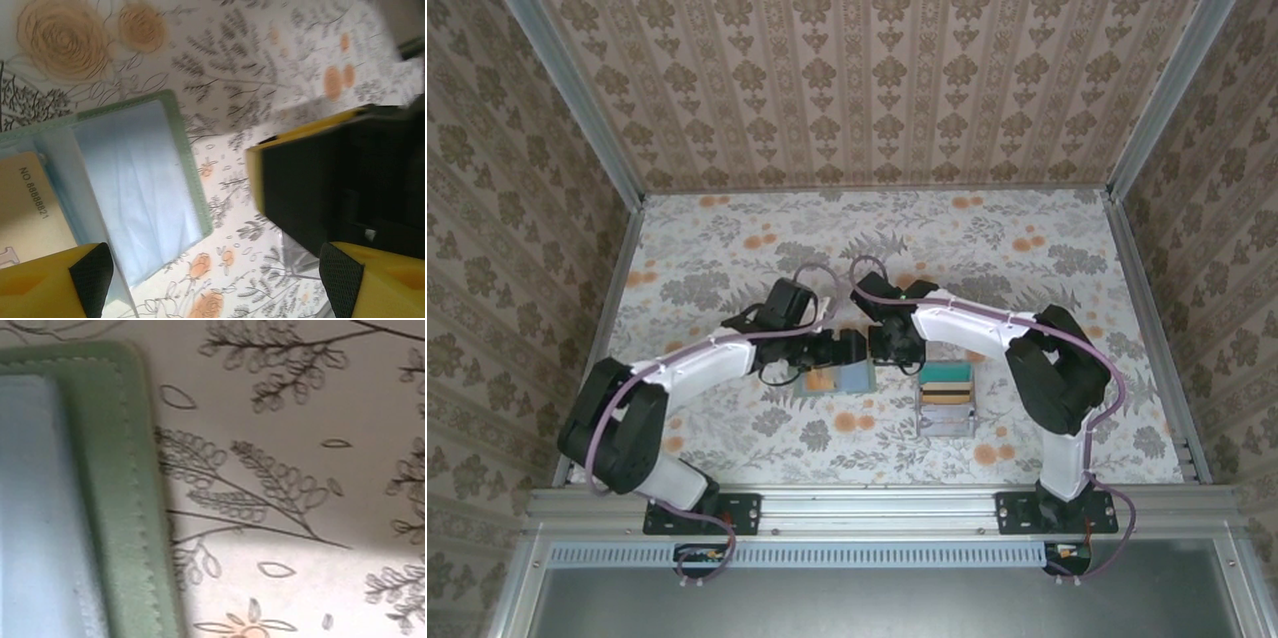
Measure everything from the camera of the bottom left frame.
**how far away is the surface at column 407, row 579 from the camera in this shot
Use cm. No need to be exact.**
12

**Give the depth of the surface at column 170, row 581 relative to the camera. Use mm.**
123

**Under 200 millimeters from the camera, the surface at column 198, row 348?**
Yes.

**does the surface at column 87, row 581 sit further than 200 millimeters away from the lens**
No.

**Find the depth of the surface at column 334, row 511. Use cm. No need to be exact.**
11

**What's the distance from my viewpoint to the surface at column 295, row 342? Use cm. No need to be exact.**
11

